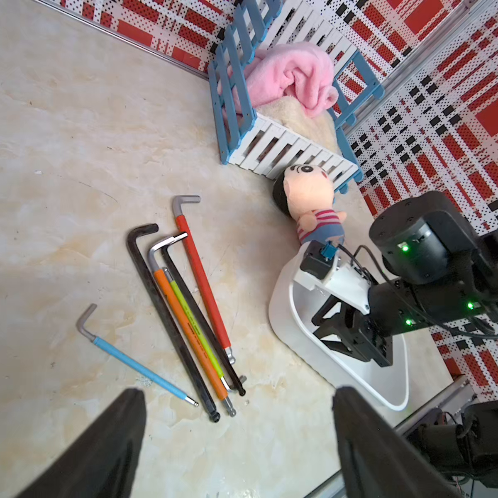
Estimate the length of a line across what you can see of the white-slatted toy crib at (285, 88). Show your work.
Actual size ≈ 35.4 cm
Edges: (208, 68), (358, 107)
Apparent size = √((358 − 208)² + (107 − 68)²) = 155 px
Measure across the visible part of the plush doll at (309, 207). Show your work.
Actual size ≈ 8.2 cm
Edges: (292, 218), (333, 194)
Apparent size = √((333 − 292)² + (218 − 194)²) = 48 px
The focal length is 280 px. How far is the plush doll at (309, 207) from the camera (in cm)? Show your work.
Distance = focal length × actual size / apparent size = 280 × 8.2 / 48 = 47.8 cm
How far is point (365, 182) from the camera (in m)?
0.904
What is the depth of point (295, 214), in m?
0.514
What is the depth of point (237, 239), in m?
0.453
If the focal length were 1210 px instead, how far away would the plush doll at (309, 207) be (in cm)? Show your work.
Distance = focal length × actual size / apparent size = 1210 × 8.2 / 48 = 206.7 cm
